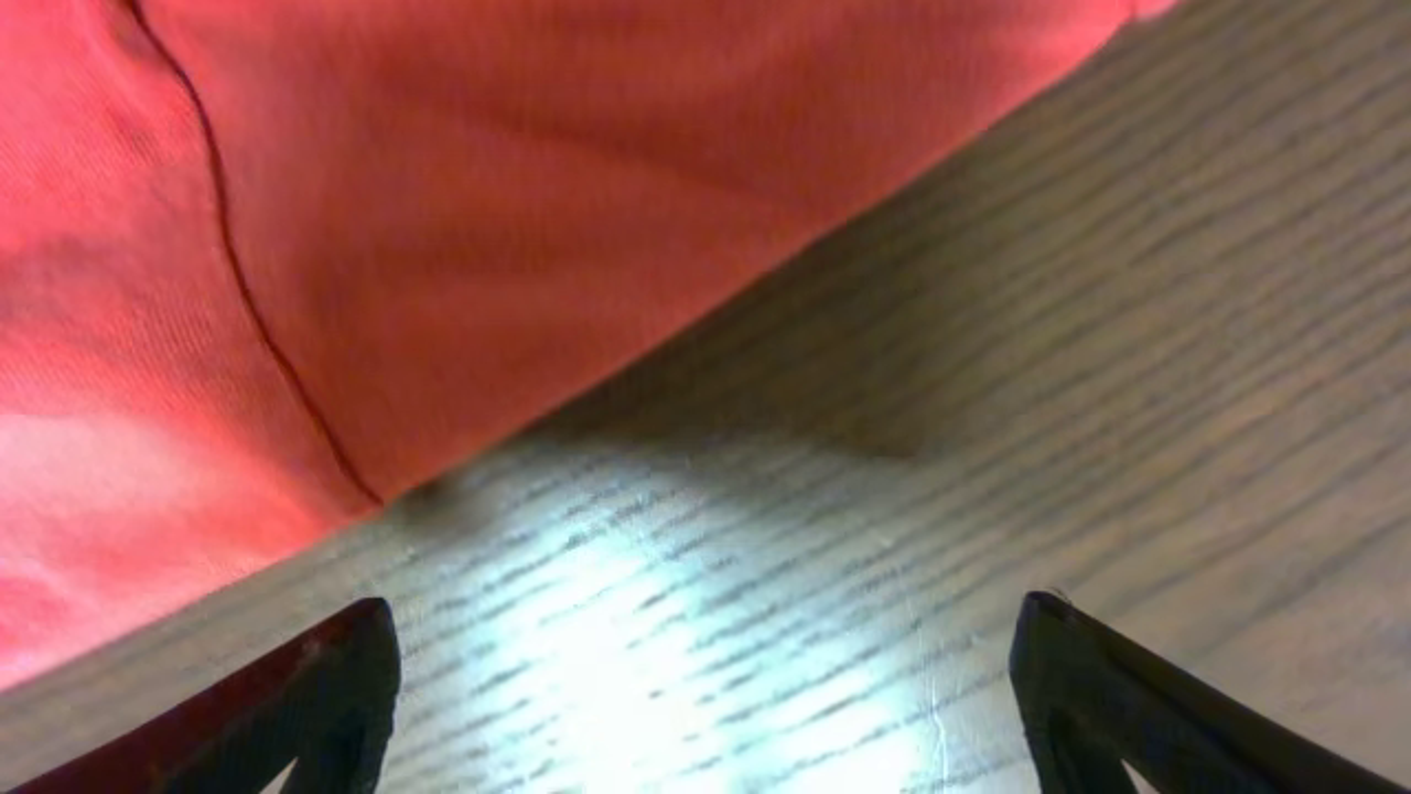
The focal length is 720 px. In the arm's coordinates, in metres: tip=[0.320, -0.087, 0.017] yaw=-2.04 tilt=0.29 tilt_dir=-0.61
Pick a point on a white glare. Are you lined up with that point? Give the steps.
White glare: at (649, 651)
Where the gripper would land: (692, 571)
Error right in the image: about -0.007 m
Error up in the image: about -0.015 m
Image right, in the arm's axes = (cos(yaw), sin(yaw)) = (cos(-2.04), sin(-2.04)) = (-0.452, -0.892)
Image up, in the arm's axes = (-sin(yaw), cos(yaw)) = (0.892, -0.452)
Move = error right * image right + error up * image up = -0.007 * (-0.452, -0.892) + (-0.015) * (0.892, -0.452) = (-0.010, 0.013) m
Goal = tip + move = (0.320, -0.087) + (-0.010, 0.013) = (0.310, -0.074) m
Distance to move = sqrt((-0.010)^2 + 0.013^2) = 0.016 m
Lined up (within 0.02 m)? 0.016 < 0.02, so yes
